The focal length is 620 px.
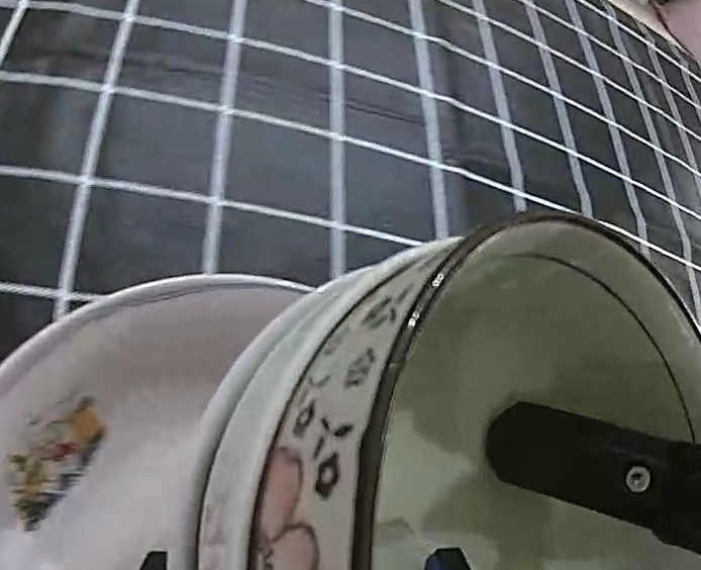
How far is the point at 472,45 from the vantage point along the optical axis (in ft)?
1.151

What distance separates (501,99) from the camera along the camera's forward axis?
339 millimetres

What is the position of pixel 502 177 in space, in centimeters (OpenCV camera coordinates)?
(7.8, -5.7, 31.1)

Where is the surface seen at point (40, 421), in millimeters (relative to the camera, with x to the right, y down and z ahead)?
(-76, 32, 136)

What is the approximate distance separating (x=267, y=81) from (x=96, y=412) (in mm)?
176

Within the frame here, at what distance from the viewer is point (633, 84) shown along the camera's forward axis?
0.434 m

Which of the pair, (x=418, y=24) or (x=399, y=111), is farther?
(x=418, y=24)

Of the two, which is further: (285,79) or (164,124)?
(285,79)

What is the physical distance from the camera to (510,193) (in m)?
0.309

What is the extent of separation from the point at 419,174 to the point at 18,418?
207mm

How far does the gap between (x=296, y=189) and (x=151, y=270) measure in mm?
71

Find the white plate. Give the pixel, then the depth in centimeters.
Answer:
[8,530], 12.7 centimeters

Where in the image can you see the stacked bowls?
(392, 560)

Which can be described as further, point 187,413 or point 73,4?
point 73,4

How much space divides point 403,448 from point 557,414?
0.034 m

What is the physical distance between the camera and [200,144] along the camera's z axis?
241mm

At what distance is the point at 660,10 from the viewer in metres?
1.679

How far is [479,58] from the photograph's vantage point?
0.347 meters

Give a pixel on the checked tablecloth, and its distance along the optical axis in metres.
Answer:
(190, 75), 0.253 metres

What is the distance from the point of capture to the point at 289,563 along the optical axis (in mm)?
71
